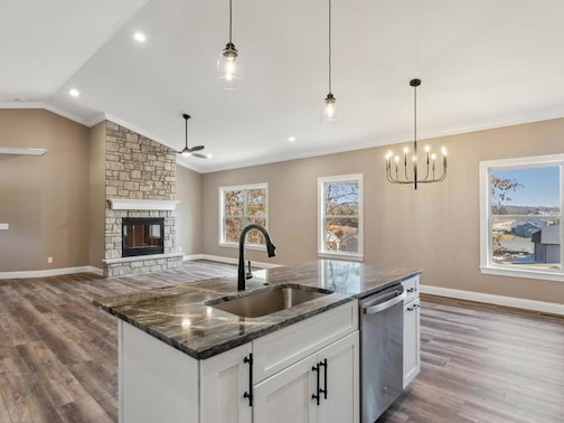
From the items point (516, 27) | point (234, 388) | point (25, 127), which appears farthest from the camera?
point (25, 127)

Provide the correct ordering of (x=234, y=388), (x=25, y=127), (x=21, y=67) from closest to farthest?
(x=234, y=388)
(x=21, y=67)
(x=25, y=127)

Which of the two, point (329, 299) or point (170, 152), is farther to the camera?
point (170, 152)

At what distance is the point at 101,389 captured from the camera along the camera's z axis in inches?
97.0

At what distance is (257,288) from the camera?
206 cm

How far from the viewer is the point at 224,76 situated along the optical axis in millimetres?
2321

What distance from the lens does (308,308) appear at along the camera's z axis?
5.25ft

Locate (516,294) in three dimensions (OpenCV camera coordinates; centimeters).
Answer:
(342, 123, 486)

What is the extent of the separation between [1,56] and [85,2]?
181cm

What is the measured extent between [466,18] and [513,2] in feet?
1.18

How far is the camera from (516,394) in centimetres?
254

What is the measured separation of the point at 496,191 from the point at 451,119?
4.30 feet

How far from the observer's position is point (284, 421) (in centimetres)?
140

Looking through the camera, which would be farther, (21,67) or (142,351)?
(21,67)

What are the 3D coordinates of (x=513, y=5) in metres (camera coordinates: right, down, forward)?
(2.06, -1.84, 3.06)

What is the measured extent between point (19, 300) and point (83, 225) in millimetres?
2798

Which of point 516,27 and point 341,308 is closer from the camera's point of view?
point 341,308

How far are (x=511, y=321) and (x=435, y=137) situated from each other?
302 cm

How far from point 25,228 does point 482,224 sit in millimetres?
8750

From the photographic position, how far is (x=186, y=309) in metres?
1.57

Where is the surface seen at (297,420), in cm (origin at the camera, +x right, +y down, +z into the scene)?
(7, 96, 146)

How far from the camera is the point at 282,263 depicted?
25.6 feet

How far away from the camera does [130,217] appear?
23.9 feet
